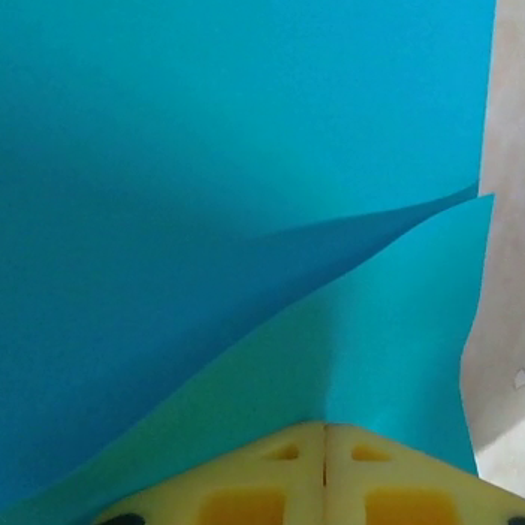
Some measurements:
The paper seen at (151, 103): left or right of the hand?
left
